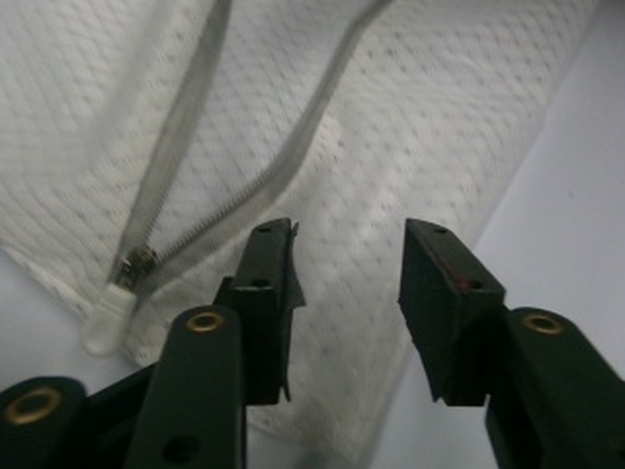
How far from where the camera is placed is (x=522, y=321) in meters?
0.07

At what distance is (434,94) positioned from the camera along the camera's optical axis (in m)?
0.16

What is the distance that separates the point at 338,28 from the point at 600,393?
0.14m

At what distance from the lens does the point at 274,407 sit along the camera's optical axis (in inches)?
4.56

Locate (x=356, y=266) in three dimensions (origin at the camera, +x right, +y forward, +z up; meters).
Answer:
(0.013, 0.131, -0.010)

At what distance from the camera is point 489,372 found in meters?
0.07

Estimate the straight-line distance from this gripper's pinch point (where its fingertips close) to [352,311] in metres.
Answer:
0.02

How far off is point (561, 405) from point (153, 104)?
0.14m

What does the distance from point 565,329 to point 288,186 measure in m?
0.09

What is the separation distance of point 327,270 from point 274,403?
2.27 inches

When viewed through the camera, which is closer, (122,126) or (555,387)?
(555,387)

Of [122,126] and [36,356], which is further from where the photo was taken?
[122,126]

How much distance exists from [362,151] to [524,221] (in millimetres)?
59

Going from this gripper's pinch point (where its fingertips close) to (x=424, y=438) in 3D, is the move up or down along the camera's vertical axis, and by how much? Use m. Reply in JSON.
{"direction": "down", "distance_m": 0.048}

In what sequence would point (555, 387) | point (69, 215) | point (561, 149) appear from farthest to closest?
point (561, 149) > point (69, 215) > point (555, 387)

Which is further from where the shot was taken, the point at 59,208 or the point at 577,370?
the point at 59,208

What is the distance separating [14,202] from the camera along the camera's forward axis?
0.13 m

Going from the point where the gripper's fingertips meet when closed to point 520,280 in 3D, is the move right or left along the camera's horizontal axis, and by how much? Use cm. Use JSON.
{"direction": "right", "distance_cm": 5.7}

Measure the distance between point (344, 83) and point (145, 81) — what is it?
0.07 meters

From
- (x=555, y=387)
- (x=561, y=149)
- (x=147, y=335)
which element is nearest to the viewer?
(x=555, y=387)

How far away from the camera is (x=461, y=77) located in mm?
161

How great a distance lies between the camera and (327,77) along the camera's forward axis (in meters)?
0.15

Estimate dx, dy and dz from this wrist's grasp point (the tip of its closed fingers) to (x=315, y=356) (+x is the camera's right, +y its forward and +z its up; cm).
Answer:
(-0.7, 0.8, -2.7)

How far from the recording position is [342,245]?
0.437 ft

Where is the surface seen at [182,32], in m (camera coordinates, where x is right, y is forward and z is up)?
(-0.045, 0.146, 0.070)

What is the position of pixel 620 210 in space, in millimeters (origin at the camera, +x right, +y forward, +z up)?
(105, 144, 8)

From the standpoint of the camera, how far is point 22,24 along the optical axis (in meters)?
0.15
